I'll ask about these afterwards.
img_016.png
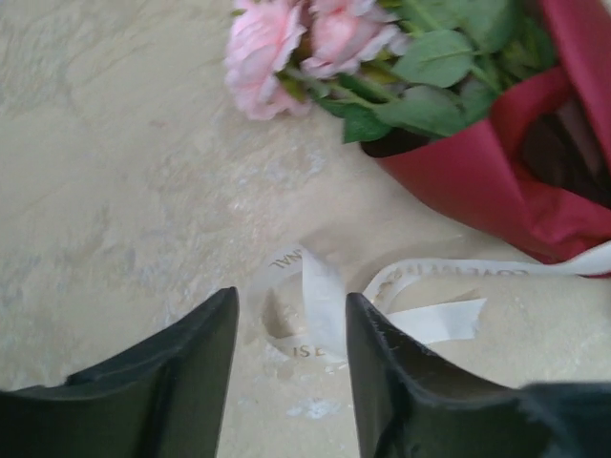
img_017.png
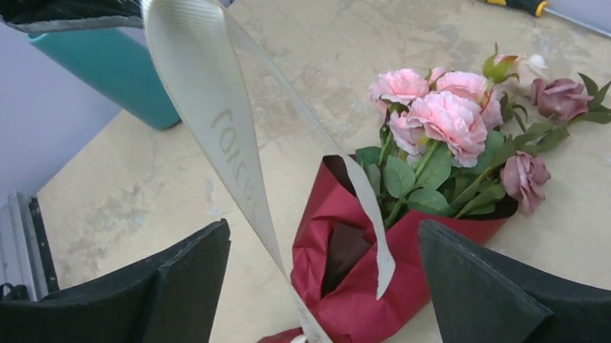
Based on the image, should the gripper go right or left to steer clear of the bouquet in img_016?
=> left
